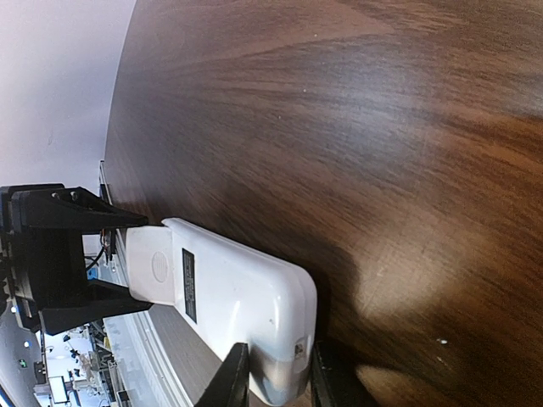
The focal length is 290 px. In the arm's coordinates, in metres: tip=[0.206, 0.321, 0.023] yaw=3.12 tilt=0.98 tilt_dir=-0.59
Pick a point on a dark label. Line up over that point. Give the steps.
Dark label: at (187, 256)
Where the gripper would land: (280, 355)
Gap right in the picture ~ -0.059 m
Gap up in the picture ~ 0.031 m
Picture right, in the arm's axes = (cos(yaw), sin(yaw)) = (cos(3.12), sin(3.12)) = (-1.000, 0.022)
Picture up, in the arm's axes = (-sin(yaw), cos(yaw)) = (-0.022, -1.000)
Move = gap right * picture right + gap up * picture up = -0.059 * (-1.000, 0.022) + 0.031 * (-0.022, -1.000) = (0.058, -0.032) m
Goal = tip + move = (0.206, 0.321) + (0.058, -0.032) = (0.264, 0.289) m
Length of the move = sqrt(0.058**2 + (-0.032)**2) = 0.066 m
Lined up before moving (within 0.02 m)? 0.066 >= 0.02, so no
